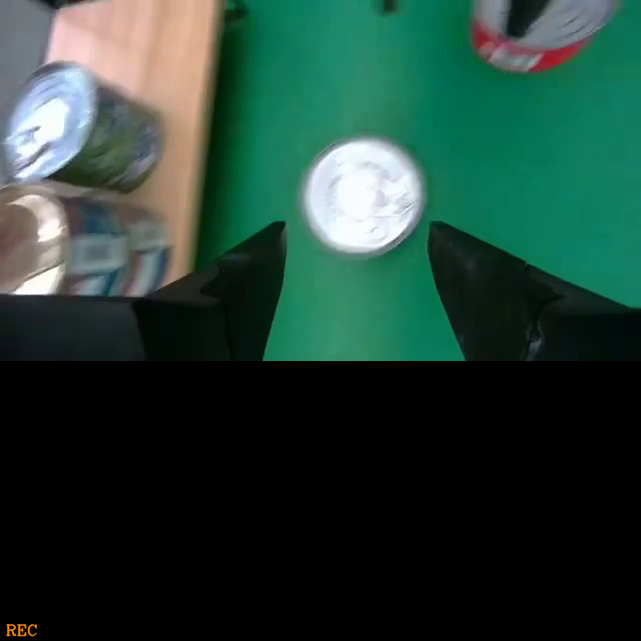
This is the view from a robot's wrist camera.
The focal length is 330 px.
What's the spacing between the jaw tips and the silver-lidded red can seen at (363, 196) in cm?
12
